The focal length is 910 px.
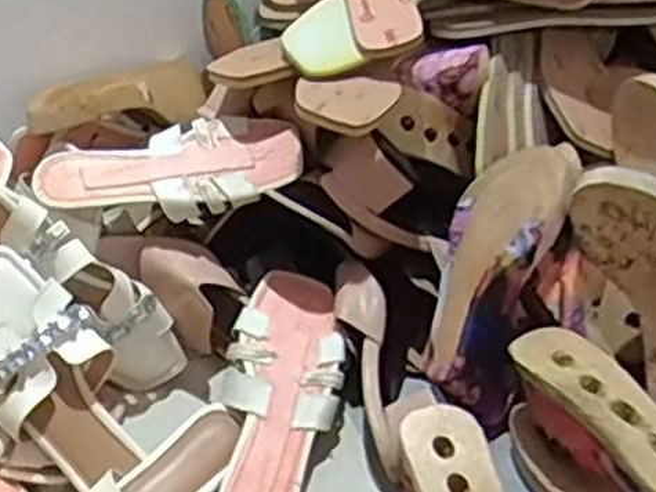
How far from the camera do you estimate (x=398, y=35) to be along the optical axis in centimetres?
79.8

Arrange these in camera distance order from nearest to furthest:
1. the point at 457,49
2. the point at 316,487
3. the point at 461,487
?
the point at 461,487, the point at 316,487, the point at 457,49

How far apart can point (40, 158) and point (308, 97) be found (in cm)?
24.5

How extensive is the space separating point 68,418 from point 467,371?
315mm

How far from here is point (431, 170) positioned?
857 mm

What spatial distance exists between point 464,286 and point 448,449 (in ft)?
0.44

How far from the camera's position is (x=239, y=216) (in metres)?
0.87

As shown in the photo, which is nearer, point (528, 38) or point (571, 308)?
point (571, 308)

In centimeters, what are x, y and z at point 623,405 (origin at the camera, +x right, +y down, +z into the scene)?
(20.4, 11.1, 67.8)

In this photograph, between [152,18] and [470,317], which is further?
[152,18]

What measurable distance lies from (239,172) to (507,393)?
0.28 metres

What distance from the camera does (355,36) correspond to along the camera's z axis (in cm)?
80.9

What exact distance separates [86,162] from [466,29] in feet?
1.26

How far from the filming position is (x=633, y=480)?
0.65 meters

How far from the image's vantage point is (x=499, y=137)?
81.9 centimetres

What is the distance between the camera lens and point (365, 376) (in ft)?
2.51

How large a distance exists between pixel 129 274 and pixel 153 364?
0.08 metres

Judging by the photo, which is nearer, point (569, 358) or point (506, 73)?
point (569, 358)

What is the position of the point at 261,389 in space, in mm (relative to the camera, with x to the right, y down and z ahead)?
(-55, 116, 750)

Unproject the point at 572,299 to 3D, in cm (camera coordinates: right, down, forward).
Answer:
(19.0, 4.1, 75.4)

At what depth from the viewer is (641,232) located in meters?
0.72

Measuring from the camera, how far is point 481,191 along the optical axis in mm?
757

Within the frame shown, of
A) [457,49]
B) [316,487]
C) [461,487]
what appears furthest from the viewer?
[457,49]
